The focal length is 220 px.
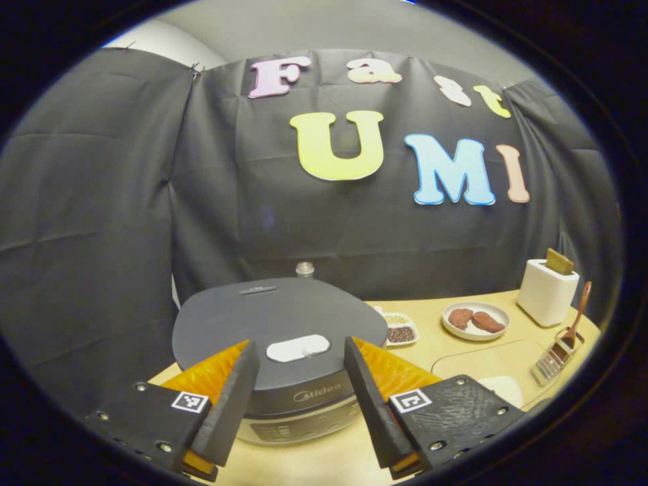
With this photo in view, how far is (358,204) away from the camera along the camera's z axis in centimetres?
76.7

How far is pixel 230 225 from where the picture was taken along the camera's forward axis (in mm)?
789

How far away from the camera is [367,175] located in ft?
2.45

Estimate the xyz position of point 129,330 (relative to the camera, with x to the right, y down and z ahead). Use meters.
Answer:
(-0.739, 0.394, 0.511)

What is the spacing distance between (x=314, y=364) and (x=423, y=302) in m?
0.67

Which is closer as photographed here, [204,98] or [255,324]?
[255,324]

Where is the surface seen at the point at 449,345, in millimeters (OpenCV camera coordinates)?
(326, 288, 417)

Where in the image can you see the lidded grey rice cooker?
(280,338)

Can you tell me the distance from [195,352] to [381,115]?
3.235 feet

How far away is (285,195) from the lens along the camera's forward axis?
0.77 m

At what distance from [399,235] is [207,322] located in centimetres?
72.4

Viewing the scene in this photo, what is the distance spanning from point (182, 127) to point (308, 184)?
30.45 inches

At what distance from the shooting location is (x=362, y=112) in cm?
73.2

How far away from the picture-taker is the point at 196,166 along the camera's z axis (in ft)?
2.54

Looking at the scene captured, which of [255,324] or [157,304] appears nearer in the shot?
[255,324]

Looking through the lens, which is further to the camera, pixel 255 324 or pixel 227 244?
pixel 227 244

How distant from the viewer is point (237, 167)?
2.546 ft

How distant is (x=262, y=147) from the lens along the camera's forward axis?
2.521 ft
